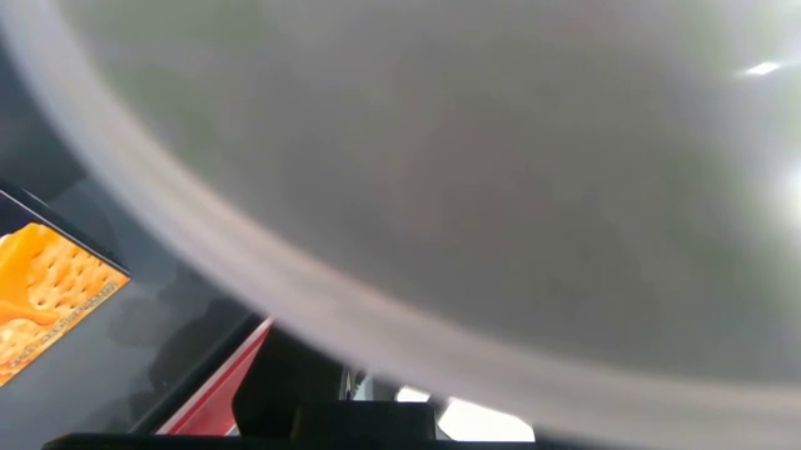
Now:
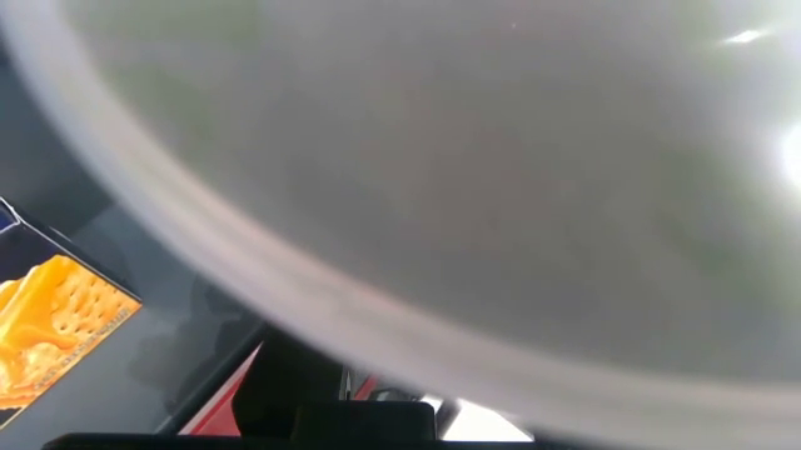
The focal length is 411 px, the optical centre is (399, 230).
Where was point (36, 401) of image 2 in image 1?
[13, 380]
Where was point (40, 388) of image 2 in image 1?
[17, 366]
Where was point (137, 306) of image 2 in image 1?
[124, 280]
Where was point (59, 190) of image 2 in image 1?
[37, 151]
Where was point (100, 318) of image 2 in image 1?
[84, 292]
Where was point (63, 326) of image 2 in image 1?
[41, 301]
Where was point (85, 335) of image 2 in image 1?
[67, 310]
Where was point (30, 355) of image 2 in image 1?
[4, 332]
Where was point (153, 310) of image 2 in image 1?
[141, 284]
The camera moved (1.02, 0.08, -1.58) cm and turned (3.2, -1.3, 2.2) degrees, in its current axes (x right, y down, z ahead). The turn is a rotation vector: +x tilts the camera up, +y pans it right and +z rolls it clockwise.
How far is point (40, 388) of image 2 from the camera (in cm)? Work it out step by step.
Match in image 1: (17, 366)
Lens distortion: small
Without the rotation = (17, 366) rotated by (-3.2, 1.3, -2.2) degrees = (32, 403)
Parallax in y = 403 - 388 = 15 px
Pixels from centre = 403 - 230 = 173 px
Depth = (focal length * move down - pixels from centre * move ahead) / parallax = (411 * 0.08 - 173 * (-1.58)) / 15 = (32.88 - (-273.34)) / 15 = 306.22 / 15 = 20.4 cm
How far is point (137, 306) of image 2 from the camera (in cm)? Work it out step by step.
Match in image 1: (124, 280)
Lens distortion: small
Without the rotation = (124, 280) rotated by (-3.2, 1.3, -2.2) degrees = (137, 313)
Parallax in y = 313 - 306 = 7 px, too small to triangulate
Estimated depth ~ 23.2 cm
